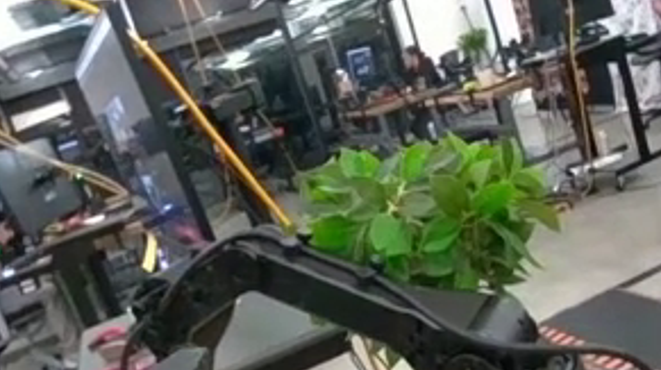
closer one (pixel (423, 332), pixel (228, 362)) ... Pixel (423, 332).
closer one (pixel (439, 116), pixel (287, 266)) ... Pixel (287, 266).
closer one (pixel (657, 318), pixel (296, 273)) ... Pixel (296, 273).
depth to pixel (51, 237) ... 366.8 centimeters.
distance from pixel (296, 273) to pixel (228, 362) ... 60.6 centimeters.
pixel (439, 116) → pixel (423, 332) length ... 533.4 centimeters.
